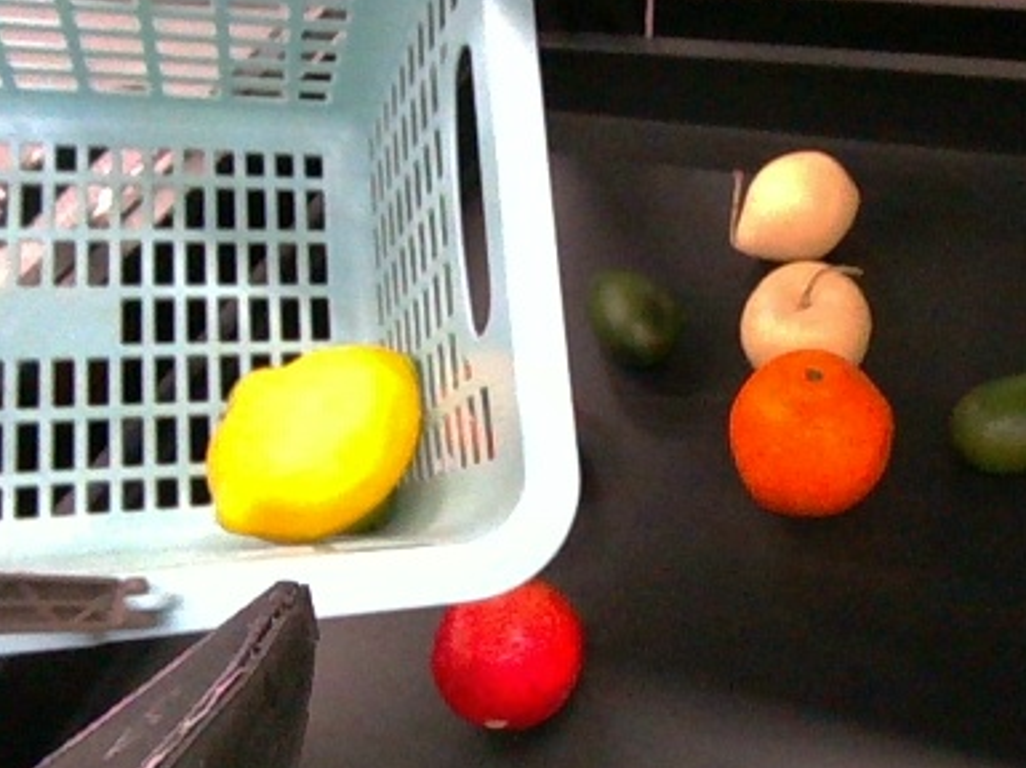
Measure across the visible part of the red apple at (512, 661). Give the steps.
True span ≈ 7.4 cm
Endpoints: (438, 687), (582, 637)
Apparent span = √((582 - 438)² + (687 - 637)²) = 152 px
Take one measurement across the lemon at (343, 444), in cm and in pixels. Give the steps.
True span ≈ 8.2 cm
Endpoints: (209, 444), (419, 444)
Apparent span = 419 - 209 = 210 px
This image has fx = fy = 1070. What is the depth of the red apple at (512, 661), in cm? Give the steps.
Depth = focal length × true span / apparent span = 1070 × 7.4 / 152 = 52.1 cm
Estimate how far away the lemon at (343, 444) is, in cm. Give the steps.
Depth = focal length × true span / apparent span = 1070 × 8.2 / 210 = 41.8 cm
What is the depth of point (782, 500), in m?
0.598
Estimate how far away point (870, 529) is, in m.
0.631
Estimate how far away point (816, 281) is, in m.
0.677
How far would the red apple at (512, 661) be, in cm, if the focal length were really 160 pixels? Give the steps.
Depth = focal length × true span / apparent span = 160 × 7.4 / 152 = 7.8 cm
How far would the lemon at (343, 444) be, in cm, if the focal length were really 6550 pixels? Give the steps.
Depth = focal length × true span / apparent span = 6550 × 8.2 / 210 = 255.8 cm
